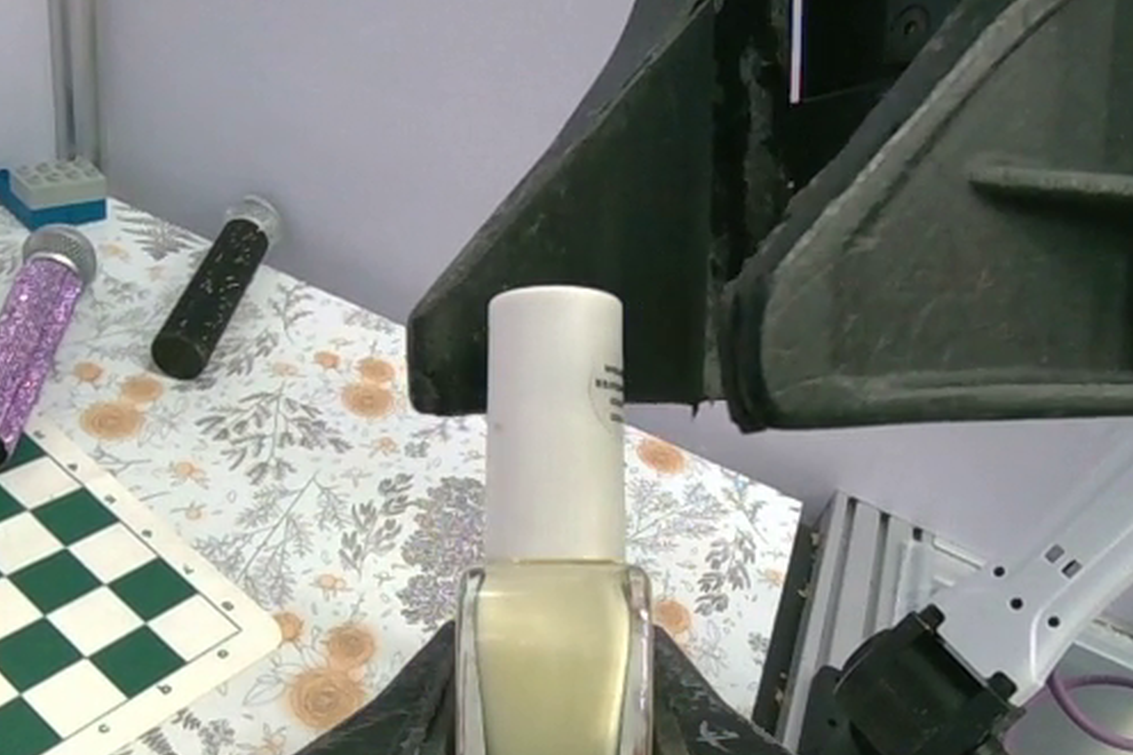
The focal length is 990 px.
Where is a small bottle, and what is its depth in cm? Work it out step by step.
Position in the image: (555, 625)
Edges: (461, 593), (648, 593)
Span in the image = 648 - 461 = 187 px
Actual span: about 2.0 cm
Depth = focal length * actual span / span in the image = 990 * 2.0 / 187 = 10.6 cm
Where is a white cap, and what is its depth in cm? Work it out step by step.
Position in the image: (555, 383)
Edges: (555, 287), (555, 559)
Span in the image = 559 - 287 = 272 px
Actual span: about 3.0 cm
Depth = focal length * actual span / span in the image = 990 * 3.0 / 272 = 10.9 cm
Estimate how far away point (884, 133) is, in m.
0.091
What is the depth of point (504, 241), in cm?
12.4
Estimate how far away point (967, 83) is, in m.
0.093
